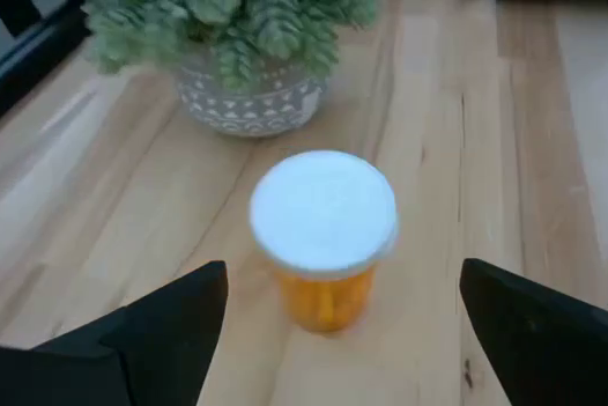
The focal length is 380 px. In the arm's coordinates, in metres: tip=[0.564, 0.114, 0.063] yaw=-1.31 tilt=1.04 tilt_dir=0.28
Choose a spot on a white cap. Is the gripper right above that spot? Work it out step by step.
White cap: pixel (324, 236)
Where the gripper would land: (348, 277)
Offset right in the picture ≈ -0.007 m
Offset up in the picture ≈ 0.009 m
Picture right, in the arm's axes = (cos(yaw), sin(yaw)) = (cos(-1.31), sin(-1.31)) = (0.258, -0.966)
Picture up, in the arm's axes = (-sin(yaw), cos(yaw)) = (0.966, 0.258)
Move = offset right * picture right + offset up * picture up = -0.007 * (0.258, -0.966) + 0.009 * (0.966, 0.258) = (0.007, 0.009) m
Target = tip + move = (0.564, 0.114) + (0.007, 0.009) = (0.571, 0.123) m
Distance to move = sqrt(0.007^2 + 0.009^2) = 0.011 m
Lined up (within 0.02 m)? 0.011 < 0.02, so yes
